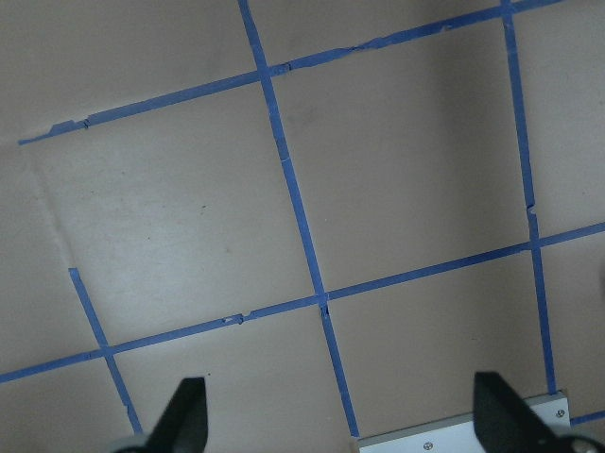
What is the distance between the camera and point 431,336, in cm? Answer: 50.1cm
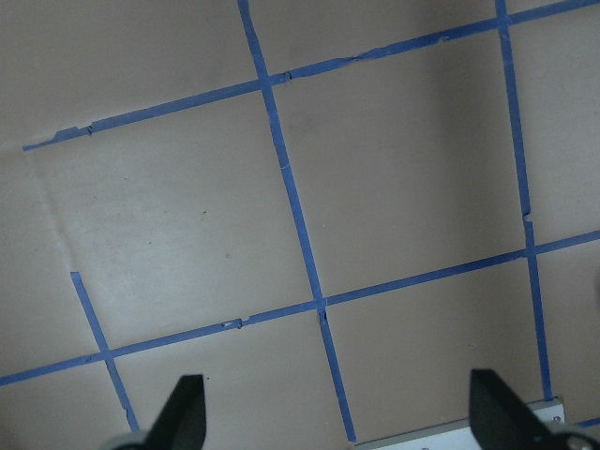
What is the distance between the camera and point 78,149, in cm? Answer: 43.9cm
